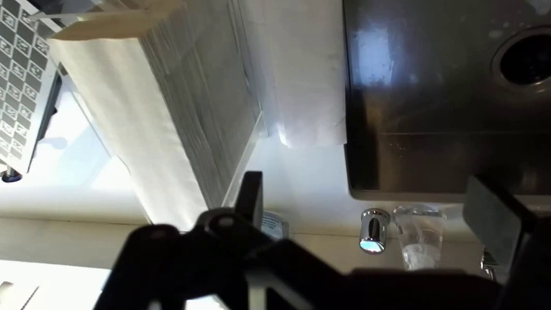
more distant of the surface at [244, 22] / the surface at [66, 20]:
The surface at [244, 22].
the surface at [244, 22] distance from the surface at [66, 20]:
0.175m.
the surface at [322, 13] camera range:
0.390m.
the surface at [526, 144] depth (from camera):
0.632m.
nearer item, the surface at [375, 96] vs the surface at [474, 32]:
The surface at [474, 32].
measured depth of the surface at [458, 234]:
0.608m.
